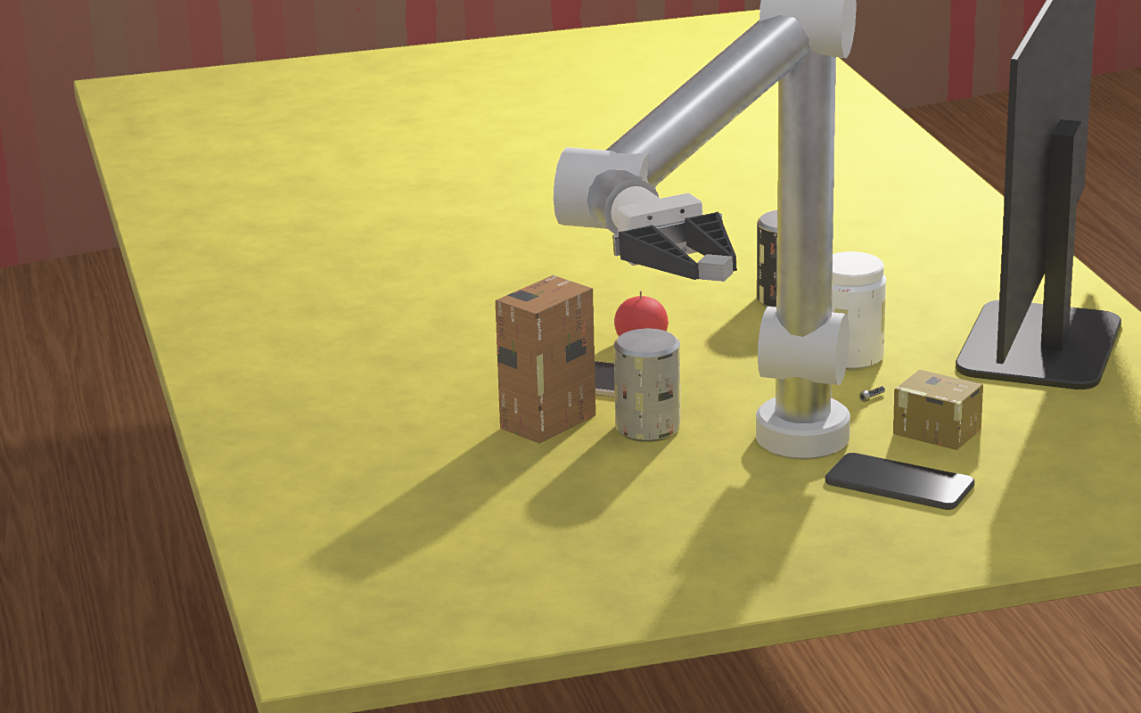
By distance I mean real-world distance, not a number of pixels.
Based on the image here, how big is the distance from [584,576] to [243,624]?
13.69 inches

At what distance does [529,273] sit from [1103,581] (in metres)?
1.007

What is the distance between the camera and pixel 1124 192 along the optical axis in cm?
614.5

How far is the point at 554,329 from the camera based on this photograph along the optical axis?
2.919 meters

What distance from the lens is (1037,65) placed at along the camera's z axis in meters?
2.861

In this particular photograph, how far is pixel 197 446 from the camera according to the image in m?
2.969

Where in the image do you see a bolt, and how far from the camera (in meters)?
(872, 393), 3.033 meters

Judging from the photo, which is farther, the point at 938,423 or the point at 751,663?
the point at 751,663

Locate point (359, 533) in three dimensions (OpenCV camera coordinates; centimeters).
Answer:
(-22.2, 18.6, 277.0)

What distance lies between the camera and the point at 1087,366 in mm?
3082

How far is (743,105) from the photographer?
106.15 inches

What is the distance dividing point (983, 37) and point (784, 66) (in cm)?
415.6

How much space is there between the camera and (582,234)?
3.528m

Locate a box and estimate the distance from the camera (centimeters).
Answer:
(545,358), 292.1 centimeters

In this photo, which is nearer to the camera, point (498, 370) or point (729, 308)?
point (498, 370)

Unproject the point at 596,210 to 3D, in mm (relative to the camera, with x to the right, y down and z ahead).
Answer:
(26, -145, 2615)

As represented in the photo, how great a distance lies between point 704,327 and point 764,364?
0.364 metres

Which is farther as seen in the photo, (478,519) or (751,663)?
(751,663)

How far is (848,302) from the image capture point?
3071mm
